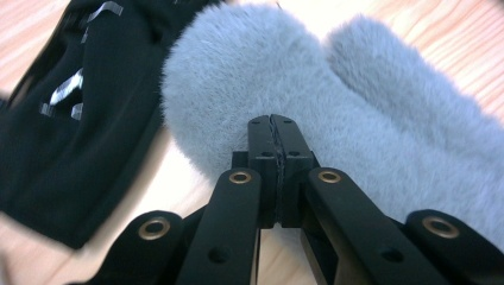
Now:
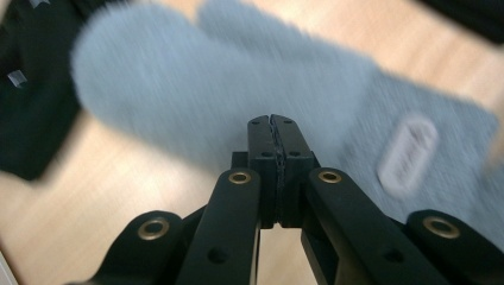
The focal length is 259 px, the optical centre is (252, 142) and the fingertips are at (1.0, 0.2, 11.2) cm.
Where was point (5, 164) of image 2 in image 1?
[51, 228]
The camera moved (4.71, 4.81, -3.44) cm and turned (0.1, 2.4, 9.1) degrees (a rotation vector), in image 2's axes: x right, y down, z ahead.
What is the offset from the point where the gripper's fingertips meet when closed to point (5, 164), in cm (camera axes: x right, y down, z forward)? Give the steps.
Match in image 1: (51, 228)
Lens distortion: small
With the camera's turn undone = (51, 228) rotated by (-0.1, -2.4, -9.1) degrees = (50, 264)
Parallax in y = 264 − 164 = 100 px
Pixels from centre = 264 − 142 = 122 px
Depth = (focal length × move down − pixels from centre × move ahead) / parallax = (259 × 4.81 − 122 × (-3.44)) / 100 = (1245.79 − (-419.68)) / 100 = 1665.47 / 100 = 16.7 cm
Right of the camera ≈ -16.1 cm
Down from the camera ≈ 1.4 cm
From the fingertips = (right, down, depth) − fingertips = (-16.1, 1.4, 16.7) − (1.0, 0.2, 11.2) = (-17.1, 1.2, 5.5) cm
Would the fingertips close on that exact spot? no
